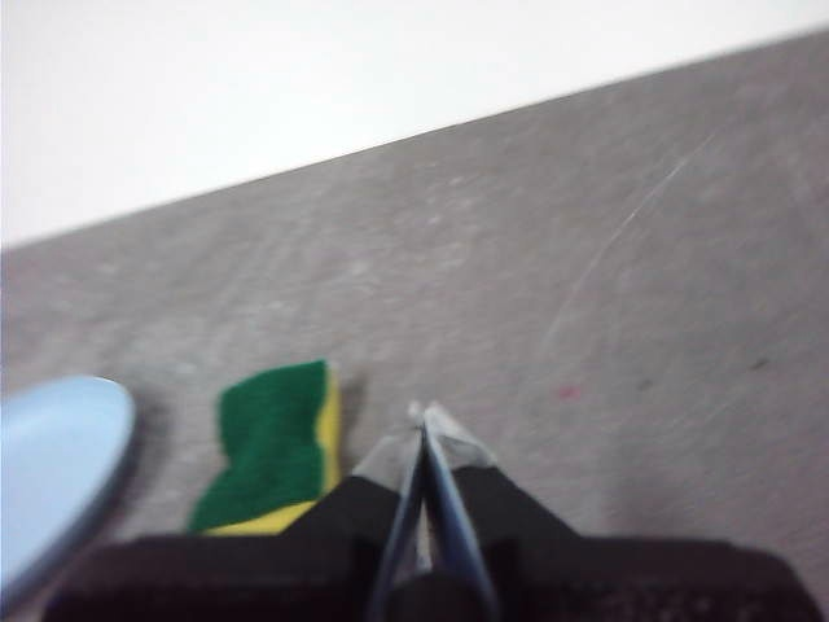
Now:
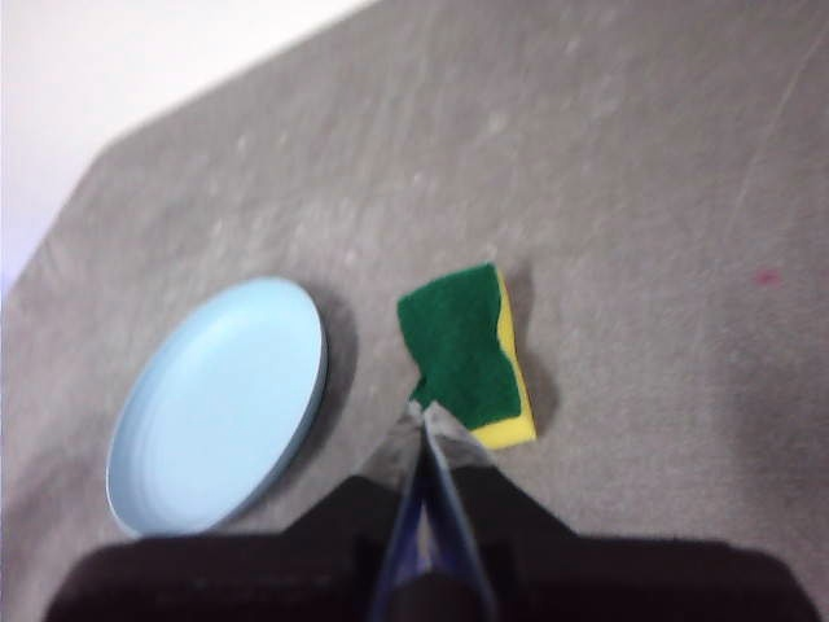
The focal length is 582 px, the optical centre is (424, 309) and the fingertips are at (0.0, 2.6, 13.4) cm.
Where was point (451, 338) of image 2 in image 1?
[267, 425]
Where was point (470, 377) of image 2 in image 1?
[277, 461]
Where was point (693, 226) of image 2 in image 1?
[512, 351]
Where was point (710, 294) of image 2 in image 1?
[520, 404]
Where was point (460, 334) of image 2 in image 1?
[277, 422]
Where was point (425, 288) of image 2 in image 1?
[252, 379]
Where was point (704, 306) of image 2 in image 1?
[513, 413]
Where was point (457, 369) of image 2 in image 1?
[266, 453]
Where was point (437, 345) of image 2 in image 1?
[251, 432]
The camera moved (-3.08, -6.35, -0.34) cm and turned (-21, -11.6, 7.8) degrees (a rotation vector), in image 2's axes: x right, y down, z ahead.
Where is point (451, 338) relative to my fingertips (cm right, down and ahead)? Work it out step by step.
In image 1: (267, 425)
Lens distortion: small
Corrected for the turn = (267, 425) rotated by (21, 11.6, -7.8) degrees = (392, 221)
Disparity in y = 221 − 338 = -117 px
Pixels from centre = 221 − 309 = -88 px
Depth = (focal length × move down − pixels from centre × move ahead) / disparity = (582 × (-6.35) − (-88) × (-0.34)) / (-117) = (-3695.7 − 29.92) / (-117) = -3725.62 / (-117) = 31.8 cm
Right of the camera = (x − centre x) × depth / focal length = (451 − 424) × 31.8 / 582 = 1.5 cm
Down from the camera = (y − centre y) × depth / focal length = (338 − 309) × 31.8 / 582 = 1.6 cm
From the fingertips = (right, down, depth) − fingertips = (1.5, 1.6, 31.8) − (0.0, 2.6, 13.4) = (1.5, -1.0, 18.4) cm
Is that point where the fingertips would close? no
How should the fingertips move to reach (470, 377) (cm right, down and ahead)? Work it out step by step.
In image 1: (277, 461)
Lens distortion: small
Corrected for the turn = (277, 461) rotated by (21, 11.6, -7.8) degrees = (408, 253)
Disparity in y = 253 − 377 = -124 px
Pixels from centre = 253 − 309 = -56 px
Depth = (focal length × move down − pixels from centre × move ahead) / disparity = (582 × (-6.35) − (-56) × (-0.34)) / (-124) = (-3695.7 − 19.04) / (-124) = -3714.74 / (-124) = 30.0 cm
Right of the camera = (x − centre x) × depth / focal length = (470 − 424) × 30.0 / 582 = 2.4 cm
Down from the camera = (y − centre y) × depth / focal length = (377 − 309) × 30.0 / 582 = 3.5 cm
From the fingertips = (right, down, depth) − fingertips = (2.4, 3.5, 30.0) − (0.0, 2.6, 13.4) = (2.4, 0.9, 16.6) cm
Is that point where the fingertips would close? no
